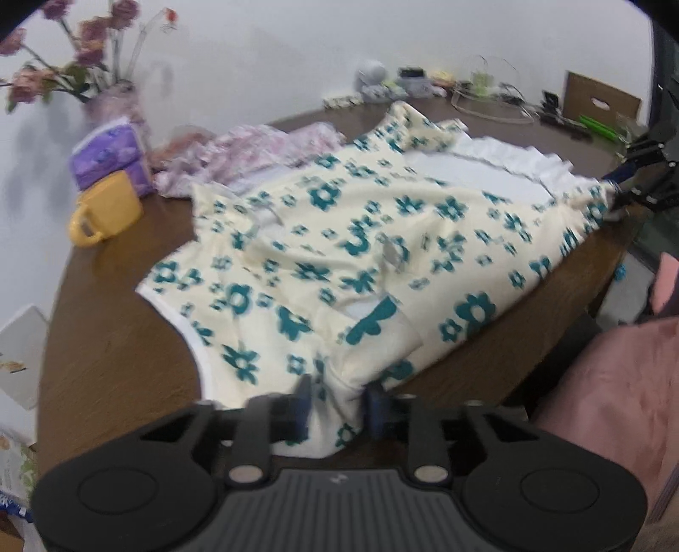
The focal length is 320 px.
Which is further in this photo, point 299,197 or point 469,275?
point 299,197

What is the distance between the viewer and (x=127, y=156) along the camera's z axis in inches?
15.97

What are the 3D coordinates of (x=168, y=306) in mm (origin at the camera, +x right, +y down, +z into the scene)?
(-145, -2, 240)

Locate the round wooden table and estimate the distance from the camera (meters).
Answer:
(106, 340), 0.237 meters

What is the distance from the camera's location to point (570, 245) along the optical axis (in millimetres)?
233

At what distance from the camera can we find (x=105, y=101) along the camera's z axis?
390 mm

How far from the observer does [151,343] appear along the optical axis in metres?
0.228

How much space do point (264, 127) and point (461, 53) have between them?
0.909 m

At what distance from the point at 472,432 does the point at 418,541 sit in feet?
0.143

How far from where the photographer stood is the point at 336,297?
0.223m

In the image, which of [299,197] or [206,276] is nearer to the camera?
[206,276]

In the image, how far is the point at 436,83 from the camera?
31.85 inches

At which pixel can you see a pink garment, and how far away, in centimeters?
(255,149), 39.5 centimeters

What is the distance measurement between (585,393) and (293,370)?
201 mm

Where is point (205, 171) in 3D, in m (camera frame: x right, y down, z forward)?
(-0.198, -0.201, 0.406)

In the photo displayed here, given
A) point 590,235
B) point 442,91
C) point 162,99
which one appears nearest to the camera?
point 590,235

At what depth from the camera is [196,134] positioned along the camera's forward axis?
1.815 ft

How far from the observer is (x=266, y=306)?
21.1 centimetres

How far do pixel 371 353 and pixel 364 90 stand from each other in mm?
891
